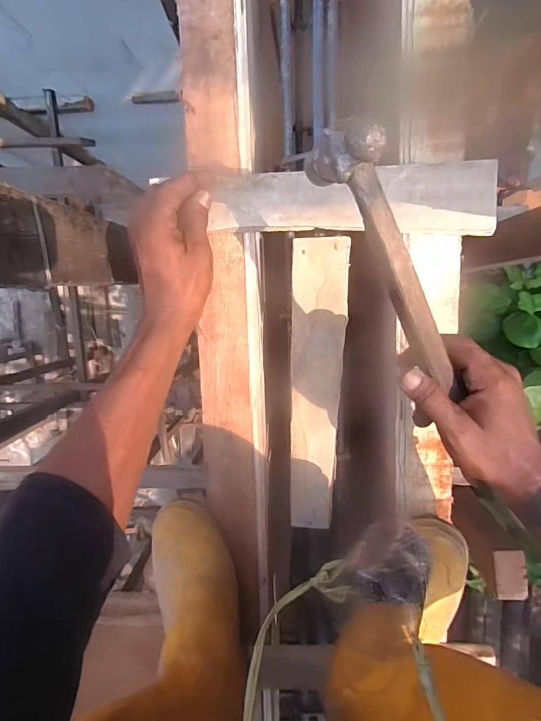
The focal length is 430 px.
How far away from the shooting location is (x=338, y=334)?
486mm

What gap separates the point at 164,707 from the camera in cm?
36.4

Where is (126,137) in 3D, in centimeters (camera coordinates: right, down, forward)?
(-67.7, -105.2, 201.2)

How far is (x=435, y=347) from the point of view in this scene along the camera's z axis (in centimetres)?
33.4

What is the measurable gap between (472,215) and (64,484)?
42.4 cm

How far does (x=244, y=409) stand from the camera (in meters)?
0.483

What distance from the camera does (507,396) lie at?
32.1cm

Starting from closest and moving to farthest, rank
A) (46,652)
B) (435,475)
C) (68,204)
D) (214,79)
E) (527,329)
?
(46,652) → (214,79) → (435,475) → (527,329) → (68,204)

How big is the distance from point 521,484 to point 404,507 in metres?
0.179

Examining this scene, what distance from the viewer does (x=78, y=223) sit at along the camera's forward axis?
1.279ft

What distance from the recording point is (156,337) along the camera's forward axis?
14.17 inches

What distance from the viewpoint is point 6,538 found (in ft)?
0.833

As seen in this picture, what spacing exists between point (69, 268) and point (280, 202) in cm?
21.0

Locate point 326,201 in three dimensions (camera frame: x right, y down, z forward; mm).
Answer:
(56, -160, 428)

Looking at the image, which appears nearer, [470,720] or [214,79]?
[470,720]

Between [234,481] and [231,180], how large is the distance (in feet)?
1.062

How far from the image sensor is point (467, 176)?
415mm

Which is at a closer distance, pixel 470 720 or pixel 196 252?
pixel 470 720

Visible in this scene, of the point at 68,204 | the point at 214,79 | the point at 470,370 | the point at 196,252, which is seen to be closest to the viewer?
the point at 470,370

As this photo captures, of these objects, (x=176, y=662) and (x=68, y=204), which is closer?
(x=176, y=662)

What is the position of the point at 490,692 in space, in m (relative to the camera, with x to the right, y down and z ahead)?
(0.144, 0.217, 0.279)

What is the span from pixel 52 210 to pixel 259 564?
0.428 m

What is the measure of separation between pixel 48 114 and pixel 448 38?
1.927 m
